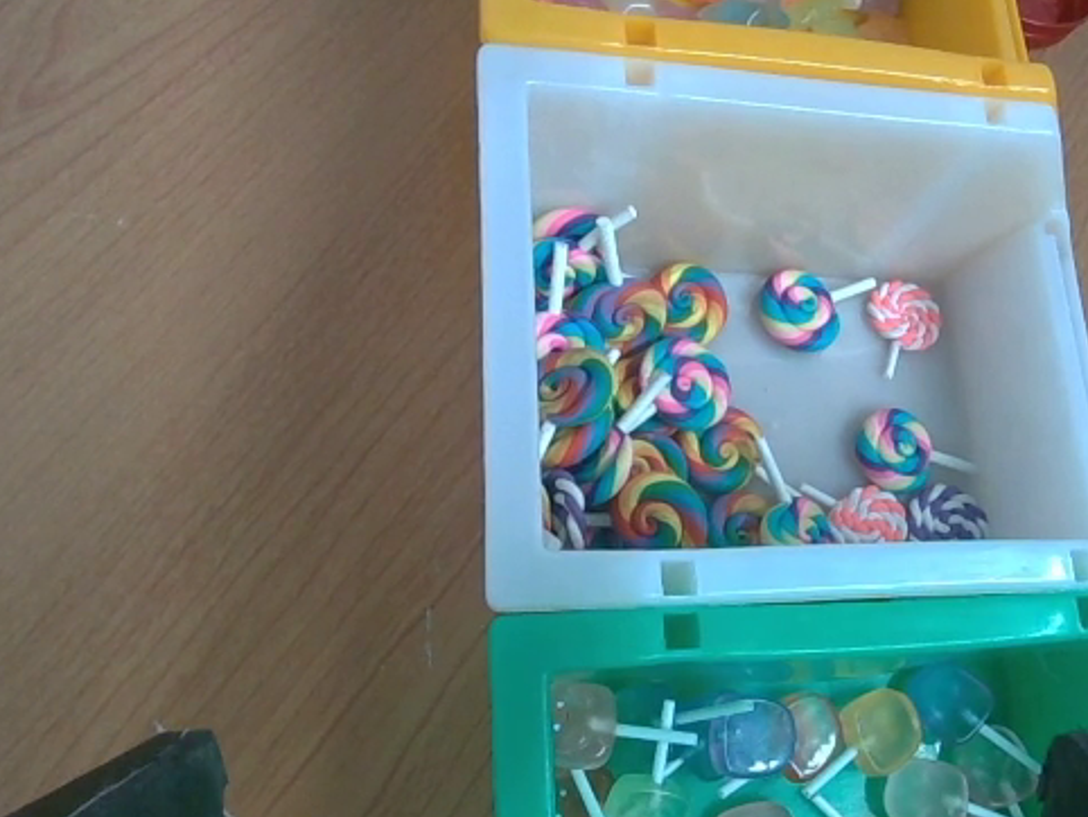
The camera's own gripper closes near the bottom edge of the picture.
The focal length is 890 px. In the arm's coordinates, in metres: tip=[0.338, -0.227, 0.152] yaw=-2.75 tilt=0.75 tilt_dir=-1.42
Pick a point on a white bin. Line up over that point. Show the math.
White bin: at (755, 174)
Spot straight below the gripper: (558, 770)
Offset right in the image ≈ 0.051 m
Offset up in the image ≈ 0.144 m
Image right, in the arm's axes = (cos(yaw), sin(yaw)) = (cos(-2.75), sin(-2.75)) = (-0.924, -0.382)
Image up, in the arm's axes = (-sin(yaw), cos(yaw)) = (0.382, -0.924)
Move = offset right * image right + offset up * image up = 0.051 * (-0.924, -0.382) + 0.144 * (0.382, -0.924) = (0.008, -0.153) m
Target = tip + move = (0.338, -0.227) + (0.008, -0.153) = (0.346, -0.380) m
Distance to move = sqrt(0.008^2 + (-0.153)^2) = 0.153 m
Lined up before the move (within 0.02 m)? 0.153 >= 0.02, so no
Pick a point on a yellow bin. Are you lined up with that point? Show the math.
Yellow bin: at (960, 5)
Spot straight below the gripper: (558, 770)
Offset right in the image ≈ 0.130 m
Offset up in the image ≈ 0.231 m
Image right, in the arm's axes = (cos(yaw), sin(yaw)) = (cos(-2.75), sin(-2.75)) = (-0.924, -0.382)
Image up, in the arm's axes = (-sin(yaw), cos(yaw)) = (0.382, -0.924)
Move = offset right * image right + offset up * image up = 0.130 * (-0.924, -0.382) + 0.231 * (0.382, -0.924) = (-0.032, -0.263) m
Target = tip + move = (0.338, -0.227) + (-0.032, -0.263) = (0.306, -0.490) m
Distance to move = sqrt((-0.032)^2 + (-0.263)^2) = 0.265 m
Lined up (within 0.02 m)? 0.265 >= 0.02, so no
